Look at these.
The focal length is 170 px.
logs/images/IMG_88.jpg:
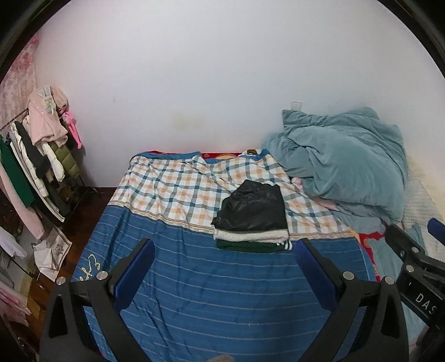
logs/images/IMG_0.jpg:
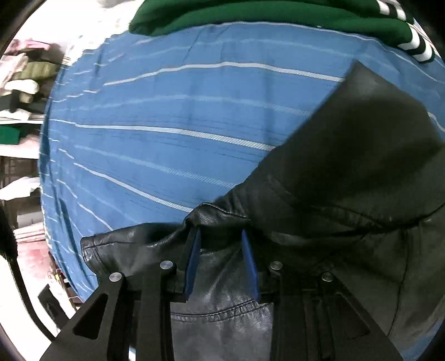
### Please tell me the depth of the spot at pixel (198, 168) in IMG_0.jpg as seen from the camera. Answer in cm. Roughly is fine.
Around 14 cm

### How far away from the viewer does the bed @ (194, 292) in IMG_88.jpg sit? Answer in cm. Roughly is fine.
Around 56 cm

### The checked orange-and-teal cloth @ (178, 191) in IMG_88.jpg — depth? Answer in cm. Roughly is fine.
Around 102 cm

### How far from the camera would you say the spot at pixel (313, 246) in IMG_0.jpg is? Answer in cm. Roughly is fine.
Around 9 cm

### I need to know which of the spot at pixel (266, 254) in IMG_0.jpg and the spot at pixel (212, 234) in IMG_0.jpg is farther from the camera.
The spot at pixel (212, 234) in IMG_0.jpg

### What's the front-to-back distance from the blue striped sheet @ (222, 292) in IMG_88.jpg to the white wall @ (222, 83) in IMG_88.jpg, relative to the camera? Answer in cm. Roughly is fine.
Around 47 cm

